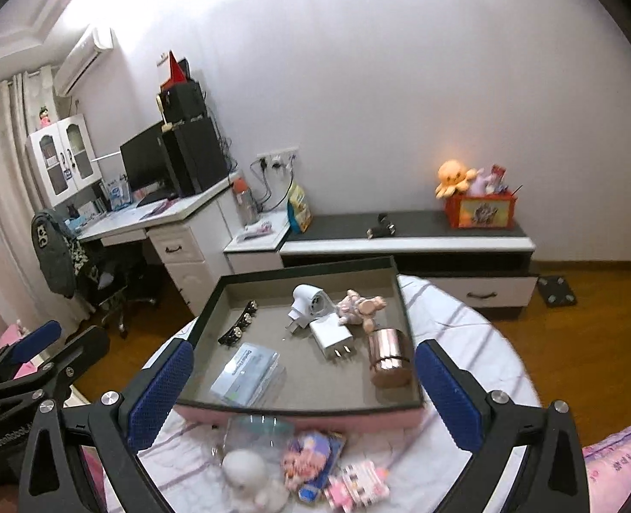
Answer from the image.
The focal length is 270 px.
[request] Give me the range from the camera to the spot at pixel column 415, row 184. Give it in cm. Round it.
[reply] It's about 125 centimeters away.
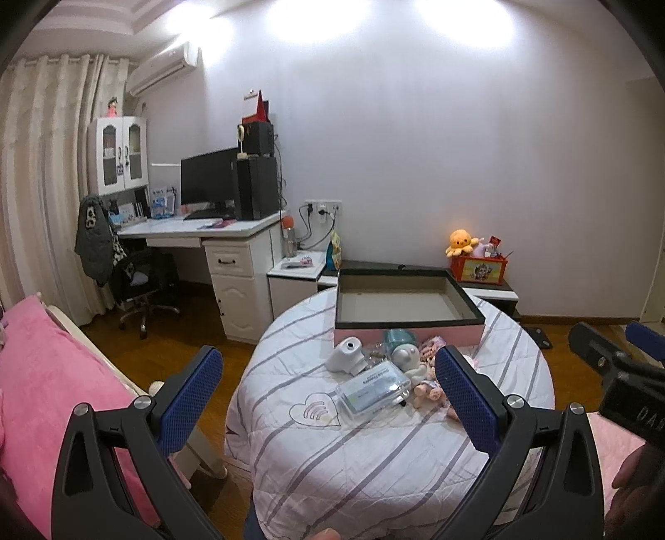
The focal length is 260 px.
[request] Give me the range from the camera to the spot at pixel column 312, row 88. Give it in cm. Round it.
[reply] It's about 134 centimeters away.
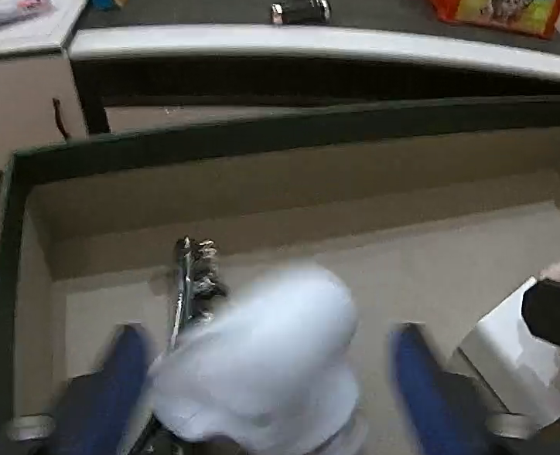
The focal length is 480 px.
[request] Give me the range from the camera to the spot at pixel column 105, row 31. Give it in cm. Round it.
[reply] It's about 86 centimeters away.
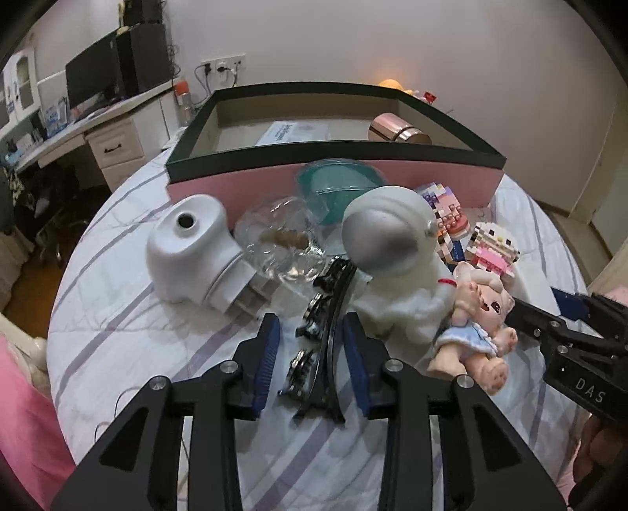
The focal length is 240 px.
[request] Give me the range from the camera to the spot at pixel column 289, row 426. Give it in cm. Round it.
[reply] It's about 9 centimeters away.
